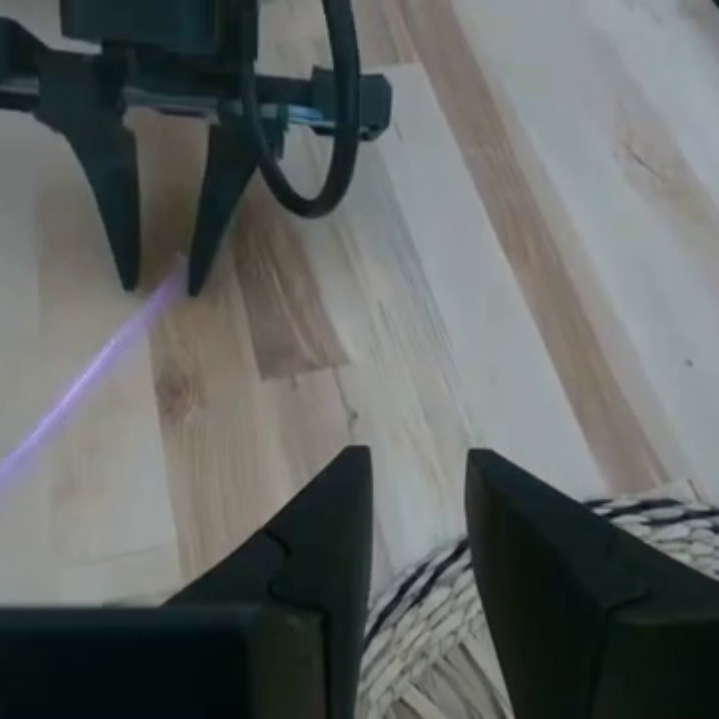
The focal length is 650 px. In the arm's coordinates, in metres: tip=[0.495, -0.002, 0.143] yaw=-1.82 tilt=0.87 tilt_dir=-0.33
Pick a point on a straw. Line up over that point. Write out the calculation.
Straw: at (38, 432)
Spot straight below the gripper: (346, 613)
Error right in the picture ≈ -0.129 m
Error up in the picture ≈ 0.067 m
Picture right, in the arm's axes = (cos(yaw), sin(yaw)) = (cos(-1.82), sin(-1.82)) = (-0.247, -0.969)
Picture up, in the arm's axes = (-sin(yaw), cos(yaw)) = (0.969, -0.247)
Move = error right * picture right + error up * picture up = -0.129 * (-0.247, -0.969) + 0.067 * (0.969, -0.247) = (0.097, 0.108) m
Goal = tip + move = (0.495, -0.002) + (0.097, 0.108) = (0.592, 0.106) m
Distance to move = sqrt(0.097^2 + 0.108^2) = 0.145 m
Lined up to begin with (within 0.02 m)? 0.145 >= 0.02, so no
